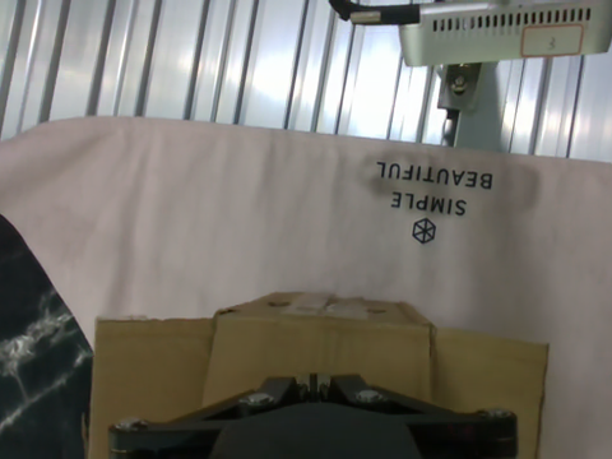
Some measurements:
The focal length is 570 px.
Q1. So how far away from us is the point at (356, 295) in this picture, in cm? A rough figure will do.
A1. Approximately 42 cm.

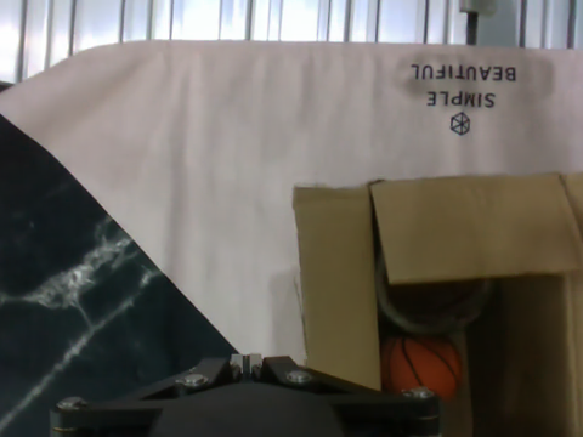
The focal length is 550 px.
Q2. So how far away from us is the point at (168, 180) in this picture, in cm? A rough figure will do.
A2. Approximately 43 cm.

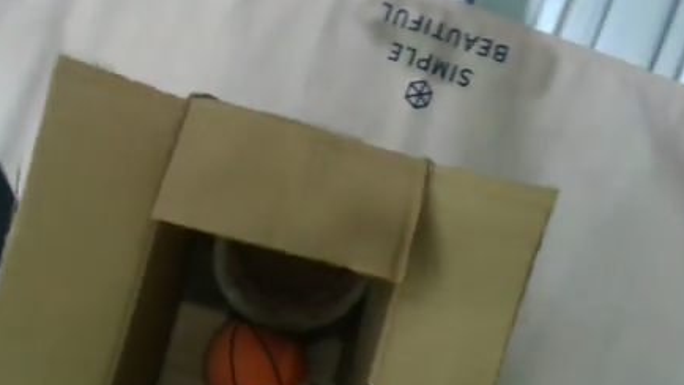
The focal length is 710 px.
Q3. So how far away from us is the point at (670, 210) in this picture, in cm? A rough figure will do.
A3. Approximately 45 cm.

